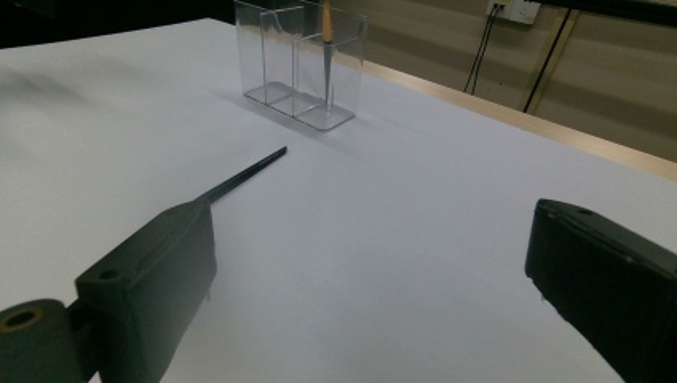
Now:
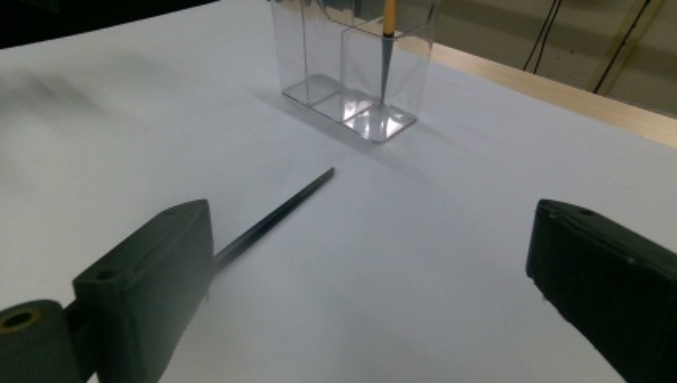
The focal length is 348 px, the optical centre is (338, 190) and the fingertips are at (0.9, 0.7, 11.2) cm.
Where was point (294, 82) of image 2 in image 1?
[254, 86]
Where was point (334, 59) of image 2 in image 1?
[287, 71]
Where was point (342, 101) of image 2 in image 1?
[294, 101]
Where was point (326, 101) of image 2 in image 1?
[281, 101]
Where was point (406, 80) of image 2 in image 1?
[345, 86]
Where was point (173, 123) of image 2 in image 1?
[150, 115]
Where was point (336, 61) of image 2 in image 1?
[288, 72]
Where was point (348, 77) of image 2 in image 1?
[299, 83]
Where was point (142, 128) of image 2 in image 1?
[125, 118]
